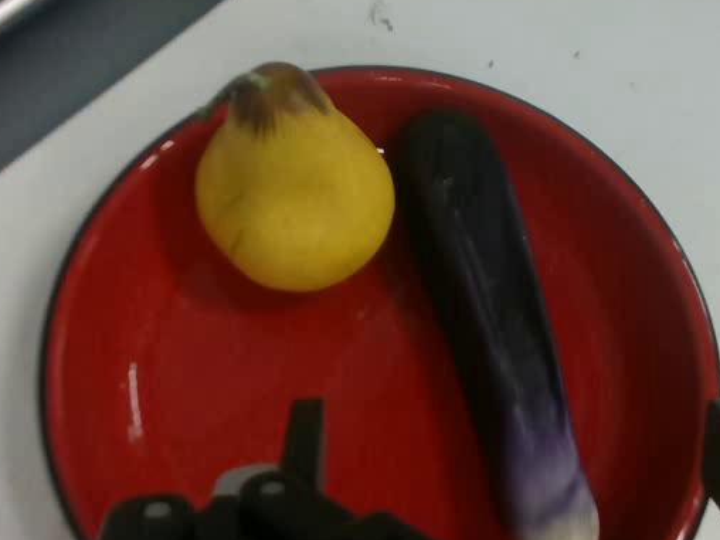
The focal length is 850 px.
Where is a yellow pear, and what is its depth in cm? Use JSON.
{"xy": [294, 184], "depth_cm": 30.1}
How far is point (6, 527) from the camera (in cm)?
30.0
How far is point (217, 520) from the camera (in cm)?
12.2
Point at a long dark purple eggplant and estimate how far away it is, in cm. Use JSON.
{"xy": [454, 187], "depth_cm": 33.9}
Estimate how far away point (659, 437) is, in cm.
32.0
